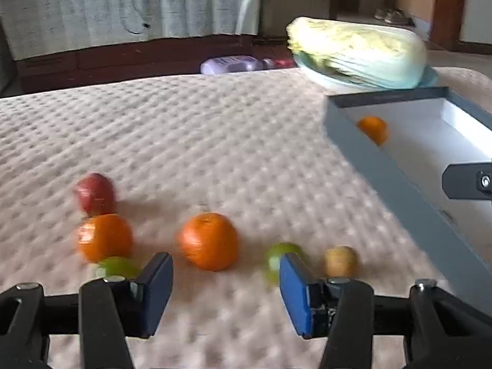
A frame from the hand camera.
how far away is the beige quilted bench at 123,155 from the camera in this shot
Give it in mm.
381 millimeters

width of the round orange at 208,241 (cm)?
4.0 centimeters

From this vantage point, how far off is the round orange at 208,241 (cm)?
24.5 centimeters

